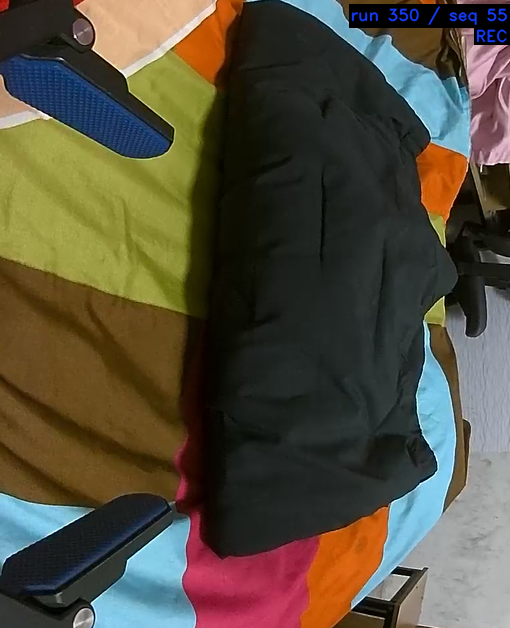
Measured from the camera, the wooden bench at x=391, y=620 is 0.826 meters away.
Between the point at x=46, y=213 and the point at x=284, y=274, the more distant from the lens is the point at x=284, y=274.
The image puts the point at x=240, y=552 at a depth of 0.252 meters.
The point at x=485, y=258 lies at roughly 1.855 meters from the camera.
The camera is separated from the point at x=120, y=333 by 0.254 meters.
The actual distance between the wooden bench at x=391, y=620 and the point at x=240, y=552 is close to 0.972 meters.
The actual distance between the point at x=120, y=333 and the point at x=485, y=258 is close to 2.090 meters.
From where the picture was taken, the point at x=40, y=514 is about 0.180 meters away.
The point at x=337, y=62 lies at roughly 0.351 meters from the camera.
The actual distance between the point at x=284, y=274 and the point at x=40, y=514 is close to 0.217 meters.
